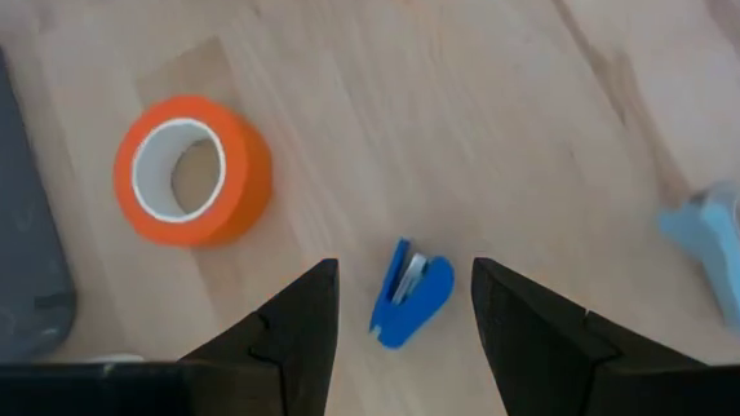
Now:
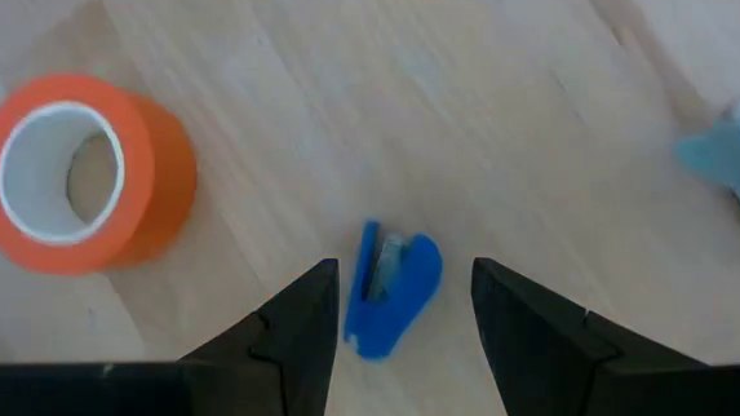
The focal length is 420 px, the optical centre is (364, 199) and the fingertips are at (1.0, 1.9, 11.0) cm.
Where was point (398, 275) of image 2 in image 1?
[419, 284]
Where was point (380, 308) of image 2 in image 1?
[401, 308]
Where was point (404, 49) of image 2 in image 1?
[448, 105]
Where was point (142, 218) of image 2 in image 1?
[233, 211]
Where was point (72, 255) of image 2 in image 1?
[179, 232]
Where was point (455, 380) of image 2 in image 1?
[454, 374]
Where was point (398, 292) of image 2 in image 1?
[417, 298]
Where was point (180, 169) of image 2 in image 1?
[262, 177]
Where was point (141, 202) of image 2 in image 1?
[234, 199]
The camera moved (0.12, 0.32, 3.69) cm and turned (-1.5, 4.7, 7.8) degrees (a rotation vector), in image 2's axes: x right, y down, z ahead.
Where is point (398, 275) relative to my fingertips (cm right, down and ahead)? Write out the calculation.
Match in image 1: (419, 284)
Lens distortion: small, but the shift is too small to rely on once the turn is undone
Depth ≈ 12.1 cm
Right of the camera = (x - centre x) × depth / focal length = (398 - 364) × 12.1 / 420 = 1.0 cm
Down from the camera = (y - centre y) × depth / focal length = (275 - 199) × 12.1 / 420 = 2.2 cm
From the fingertips = (right, down, depth) - fingertips = (1.0, 2.2, 12.1) - (1.0, 1.9, 11.0) = (0.0, 0.3, 1.1) cm
Would the fingertips close on that exact spot? maybe
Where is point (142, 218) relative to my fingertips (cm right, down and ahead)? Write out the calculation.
Match in image 1: (233, 211)
Lens distortion: small
With the camera's turn undone = (233, 211) rotated by (1.5, -4.7, -7.8) degrees = (197, 221)
Disparity in x = 197 - 142 = 55 px
Pixels from centre = 197 - 364 = -167 px
Depth = (focal length × move right - pixels from centre × move ahead) / disparity = (420 × 0.12 - (-167) × 3.69) / 55 = (50.4 - (-616.23)) / 55 = 666.63 / 55 = 12.1 cm
Right of the camera = (x - centre x) × depth / focal length = (142 - 364) × 12.1 / 420 = -6.4 cm
Down from the camera = (y - centre y) × depth / focal length = (218 - 199) × 12.1 / 420 = 0.5 cm
From the fingertips = (right, down, depth) - fingertips = (-6.4, 0.5, 12.1) - (1.0, 1.9, 11.0) = (-7.4, -1.4, 1.1) cm
Would the fingertips close on that exact spot? no
